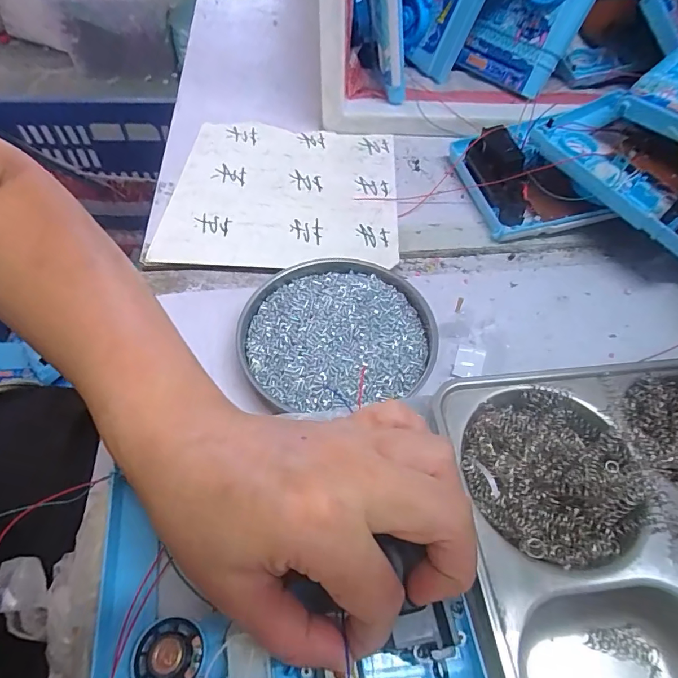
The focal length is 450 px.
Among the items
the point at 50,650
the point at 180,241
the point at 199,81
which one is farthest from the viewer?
the point at 199,81

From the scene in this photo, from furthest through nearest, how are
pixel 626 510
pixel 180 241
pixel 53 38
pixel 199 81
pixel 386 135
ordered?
pixel 53 38, pixel 199 81, pixel 386 135, pixel 180 241, pixel 626 510

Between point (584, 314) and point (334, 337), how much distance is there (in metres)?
0.20

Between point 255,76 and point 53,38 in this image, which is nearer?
point 255,76

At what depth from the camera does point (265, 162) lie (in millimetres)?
460

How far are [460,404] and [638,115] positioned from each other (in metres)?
0.30

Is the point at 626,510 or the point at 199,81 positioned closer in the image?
the point at 626,510

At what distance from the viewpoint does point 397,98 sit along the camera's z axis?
0.48 meters

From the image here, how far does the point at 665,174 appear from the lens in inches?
14.70

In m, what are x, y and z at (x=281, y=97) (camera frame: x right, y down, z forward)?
(-0.071, -0.299, 0.553)

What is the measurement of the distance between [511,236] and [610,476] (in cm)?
22.0

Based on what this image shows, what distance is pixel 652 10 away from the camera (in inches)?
17.08

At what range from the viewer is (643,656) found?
0.22 m

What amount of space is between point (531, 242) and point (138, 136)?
103.2 centimetres

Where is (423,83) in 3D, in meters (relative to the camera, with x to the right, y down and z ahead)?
(0.098, -0.297, 0.520)

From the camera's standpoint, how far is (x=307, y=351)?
31.0cm

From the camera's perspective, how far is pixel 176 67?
1946 mm

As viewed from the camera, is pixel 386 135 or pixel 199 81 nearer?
pixel 386 135

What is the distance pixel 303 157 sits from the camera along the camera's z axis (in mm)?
468

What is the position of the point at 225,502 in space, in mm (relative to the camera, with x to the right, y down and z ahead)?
(-41, 59, 162)

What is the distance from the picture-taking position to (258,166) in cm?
45.3

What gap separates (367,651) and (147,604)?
0.11 metres

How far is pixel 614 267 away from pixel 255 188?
334mm
